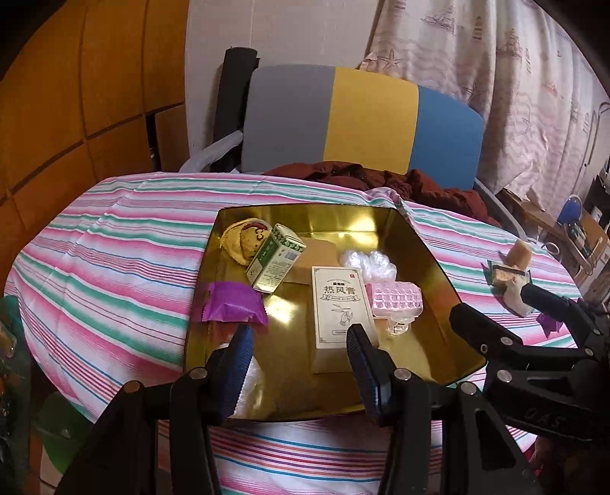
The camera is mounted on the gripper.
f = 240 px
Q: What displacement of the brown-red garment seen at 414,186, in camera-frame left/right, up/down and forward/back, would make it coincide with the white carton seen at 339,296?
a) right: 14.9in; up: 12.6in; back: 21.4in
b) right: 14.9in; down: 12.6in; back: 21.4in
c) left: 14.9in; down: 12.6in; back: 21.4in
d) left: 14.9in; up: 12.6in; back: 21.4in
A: c
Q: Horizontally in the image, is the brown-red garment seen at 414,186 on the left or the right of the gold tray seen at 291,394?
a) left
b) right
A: b
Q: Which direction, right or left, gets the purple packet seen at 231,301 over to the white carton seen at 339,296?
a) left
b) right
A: b
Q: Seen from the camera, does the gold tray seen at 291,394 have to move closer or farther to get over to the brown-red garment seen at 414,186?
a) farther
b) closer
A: a
